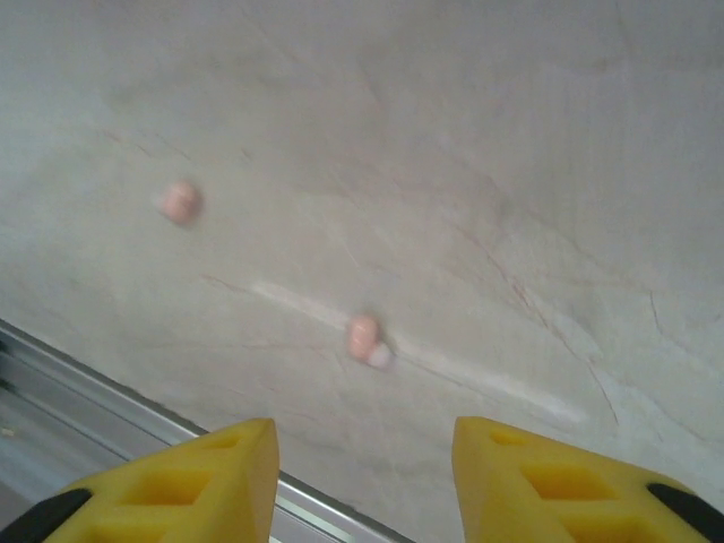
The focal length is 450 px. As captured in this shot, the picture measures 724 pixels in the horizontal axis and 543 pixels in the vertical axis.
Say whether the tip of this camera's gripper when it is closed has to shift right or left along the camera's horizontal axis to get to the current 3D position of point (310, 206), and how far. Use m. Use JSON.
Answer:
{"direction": "left", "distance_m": 0.024}

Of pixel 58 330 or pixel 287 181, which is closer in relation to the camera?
pixel 287 181

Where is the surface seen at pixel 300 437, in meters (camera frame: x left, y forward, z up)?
(0.031, 0.242, -0.089)

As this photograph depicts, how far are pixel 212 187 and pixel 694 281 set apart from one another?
0.220 m

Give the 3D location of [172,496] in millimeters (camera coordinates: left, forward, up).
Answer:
(30, 72, -36)

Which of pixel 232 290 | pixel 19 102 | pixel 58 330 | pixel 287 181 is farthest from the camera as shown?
pixel 58 330

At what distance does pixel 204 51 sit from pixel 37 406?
0.905 ft

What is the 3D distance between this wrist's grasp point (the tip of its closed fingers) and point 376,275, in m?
0.123

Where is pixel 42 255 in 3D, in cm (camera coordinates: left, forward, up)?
(20.6, 28.9, 1.2)

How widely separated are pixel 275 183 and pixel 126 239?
0.107 metres

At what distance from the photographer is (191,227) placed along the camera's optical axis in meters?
0.243

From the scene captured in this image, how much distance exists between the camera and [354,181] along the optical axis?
0.678ft

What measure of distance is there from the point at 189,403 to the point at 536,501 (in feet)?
0.807

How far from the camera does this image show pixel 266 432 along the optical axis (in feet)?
0.272

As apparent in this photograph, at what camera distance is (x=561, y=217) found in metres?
0.179

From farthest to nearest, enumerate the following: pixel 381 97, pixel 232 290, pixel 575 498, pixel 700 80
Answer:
1. pixel 232 290
2. pixel 381 97
3. pixel 700 80
4. pixel 575 498

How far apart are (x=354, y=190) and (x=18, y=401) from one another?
30.5 centimetres

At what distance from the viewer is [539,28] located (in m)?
0.170

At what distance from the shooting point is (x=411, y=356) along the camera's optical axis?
0.212 metres

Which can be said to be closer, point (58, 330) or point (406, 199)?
point (406, 199)

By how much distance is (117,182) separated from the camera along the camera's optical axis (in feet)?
0.841

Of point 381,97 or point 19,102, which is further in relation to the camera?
point 19,102

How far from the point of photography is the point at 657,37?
15.8cm

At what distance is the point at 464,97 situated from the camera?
184 mm

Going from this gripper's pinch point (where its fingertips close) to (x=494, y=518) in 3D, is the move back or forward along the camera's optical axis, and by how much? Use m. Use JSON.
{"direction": "back", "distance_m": 0.027}

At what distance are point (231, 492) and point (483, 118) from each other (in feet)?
0.552

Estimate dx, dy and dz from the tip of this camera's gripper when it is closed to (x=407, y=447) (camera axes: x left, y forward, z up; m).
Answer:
(-0.024, 0.128, -0.052)
